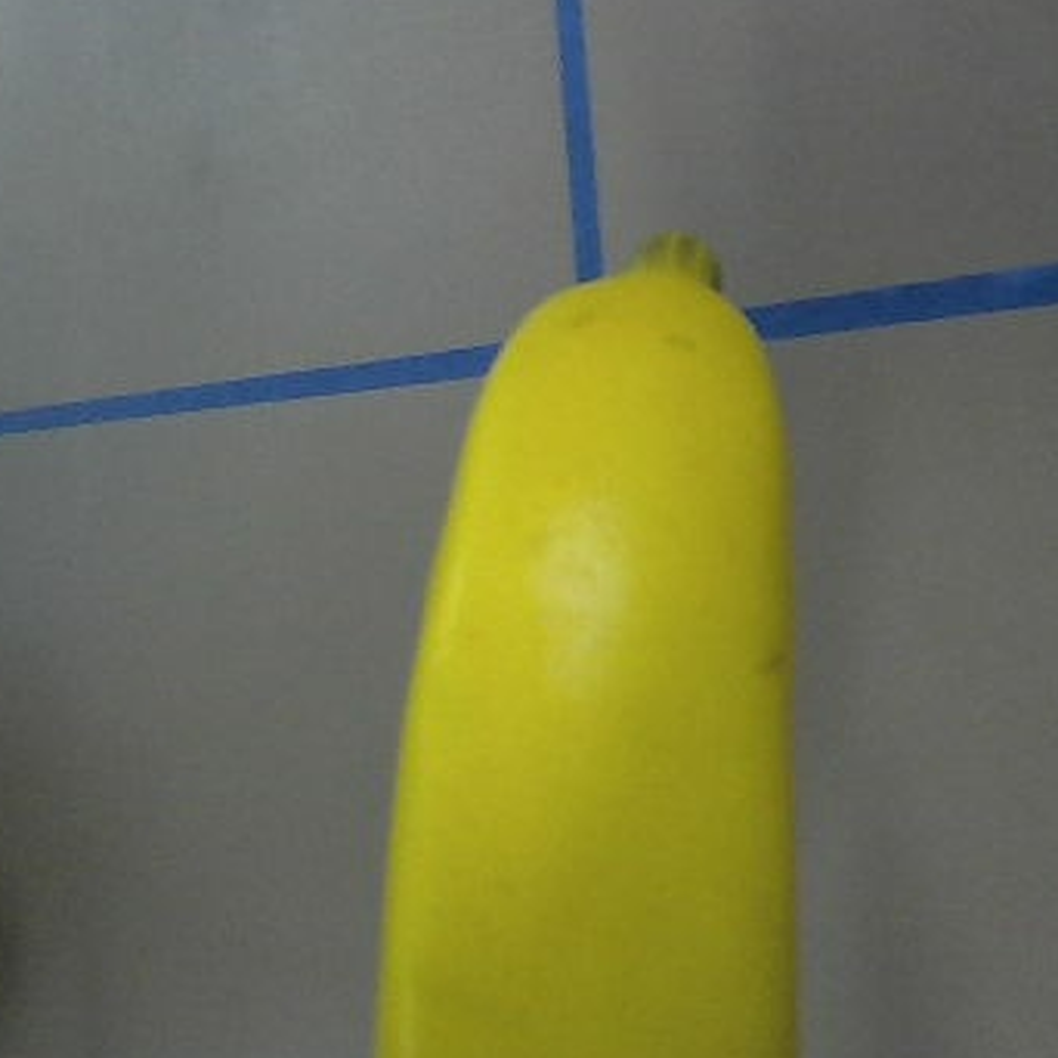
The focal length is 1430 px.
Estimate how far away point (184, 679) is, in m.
0.538
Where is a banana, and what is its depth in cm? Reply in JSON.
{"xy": [589, 948], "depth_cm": 11.4}
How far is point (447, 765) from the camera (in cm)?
12.1
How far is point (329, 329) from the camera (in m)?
0.499
